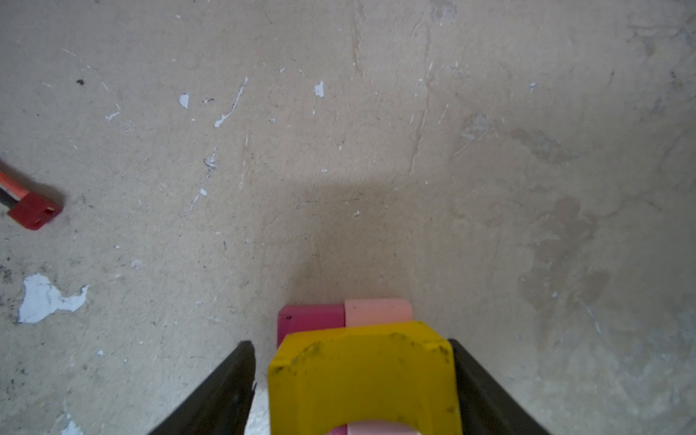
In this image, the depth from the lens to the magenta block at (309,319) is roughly 10 centimetres.
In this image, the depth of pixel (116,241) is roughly 12 centimetres.
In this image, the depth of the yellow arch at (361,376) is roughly 8 centimetres.
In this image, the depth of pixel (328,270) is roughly 12 centimetres.
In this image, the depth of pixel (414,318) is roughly 12 centimetres.
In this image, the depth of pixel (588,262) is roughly 13 centimetres.
